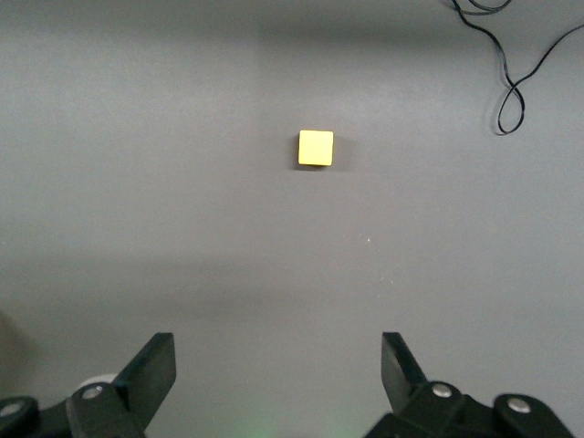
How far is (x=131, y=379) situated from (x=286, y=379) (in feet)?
1.953

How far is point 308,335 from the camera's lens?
0.639 metres

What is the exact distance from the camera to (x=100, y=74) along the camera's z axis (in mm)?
572

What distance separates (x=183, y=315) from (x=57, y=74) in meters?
0.458

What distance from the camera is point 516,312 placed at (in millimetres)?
617

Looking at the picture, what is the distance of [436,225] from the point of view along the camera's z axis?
596mm

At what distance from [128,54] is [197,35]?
0.118m

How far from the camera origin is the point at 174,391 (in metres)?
0.670

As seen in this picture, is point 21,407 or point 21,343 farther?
point 21,343

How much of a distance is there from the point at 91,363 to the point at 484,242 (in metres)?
0.751

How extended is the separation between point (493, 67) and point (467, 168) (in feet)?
0.520

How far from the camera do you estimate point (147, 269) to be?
62.8 centimetres

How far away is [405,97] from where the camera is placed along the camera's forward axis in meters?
0.561

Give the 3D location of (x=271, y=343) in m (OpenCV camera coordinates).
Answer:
(-0.042, 0.225, 0.645)

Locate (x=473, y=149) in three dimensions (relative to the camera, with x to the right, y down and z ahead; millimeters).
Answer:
(291, -116, 571)

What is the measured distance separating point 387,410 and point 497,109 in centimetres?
56.5

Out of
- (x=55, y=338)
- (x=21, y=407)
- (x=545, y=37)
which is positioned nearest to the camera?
(x=21, y=407)

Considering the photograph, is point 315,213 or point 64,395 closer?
point 315,213

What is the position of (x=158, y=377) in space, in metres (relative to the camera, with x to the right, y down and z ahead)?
(-0.052, 0.060, 0.134)

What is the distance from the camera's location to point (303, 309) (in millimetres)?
631

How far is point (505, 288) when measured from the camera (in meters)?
0.610

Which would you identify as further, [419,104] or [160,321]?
[160,321]

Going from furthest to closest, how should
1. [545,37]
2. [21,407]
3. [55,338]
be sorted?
1. [55,338]
2. [545,37]
3. [21,407]
